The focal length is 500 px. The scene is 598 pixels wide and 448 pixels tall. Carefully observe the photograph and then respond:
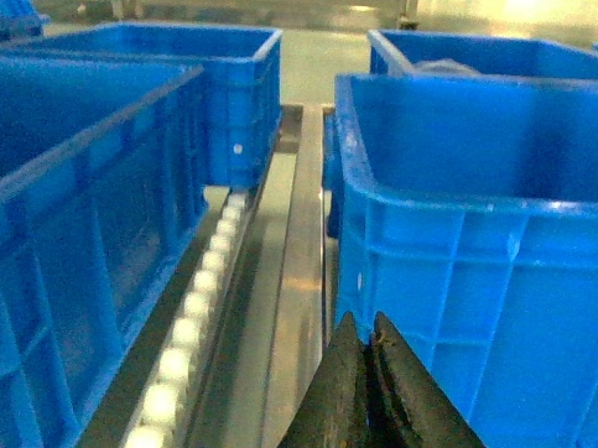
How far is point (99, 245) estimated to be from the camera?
318 millimetres

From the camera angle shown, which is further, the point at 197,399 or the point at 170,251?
the point at 170,251

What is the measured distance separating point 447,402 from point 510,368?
21.0 centimetres

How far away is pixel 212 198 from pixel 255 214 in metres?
0.061

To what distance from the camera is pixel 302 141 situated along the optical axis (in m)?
0.848

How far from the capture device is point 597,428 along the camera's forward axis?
27.8 centimetres

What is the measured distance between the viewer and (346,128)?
1.089ft

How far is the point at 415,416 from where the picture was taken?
74mm

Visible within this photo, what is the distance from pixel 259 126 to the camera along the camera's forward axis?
0.653 metres

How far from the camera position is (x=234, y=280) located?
0.535 meters

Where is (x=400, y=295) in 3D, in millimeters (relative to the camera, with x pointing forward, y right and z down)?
(244, 50, 35)

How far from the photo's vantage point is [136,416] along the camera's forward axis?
0.338 m

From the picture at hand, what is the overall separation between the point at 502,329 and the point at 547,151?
367mm

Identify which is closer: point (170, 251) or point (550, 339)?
point (550, 339)

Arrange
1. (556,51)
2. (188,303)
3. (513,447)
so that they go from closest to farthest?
(513,447)
(188,303)
(556,51)

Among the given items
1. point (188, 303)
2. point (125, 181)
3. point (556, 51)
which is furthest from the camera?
point (556, 51)

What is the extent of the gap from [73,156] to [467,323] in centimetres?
22.8

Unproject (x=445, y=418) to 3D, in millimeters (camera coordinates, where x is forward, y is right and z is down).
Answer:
(72, 21, 29)

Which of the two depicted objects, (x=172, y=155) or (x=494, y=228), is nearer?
(x=494, y=228)

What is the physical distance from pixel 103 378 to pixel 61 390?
0.167 feet

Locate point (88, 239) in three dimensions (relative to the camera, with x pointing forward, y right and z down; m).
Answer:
(0.309, -0.127, 0.009)

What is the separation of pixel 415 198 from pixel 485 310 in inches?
2.88

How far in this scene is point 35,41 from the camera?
701mm
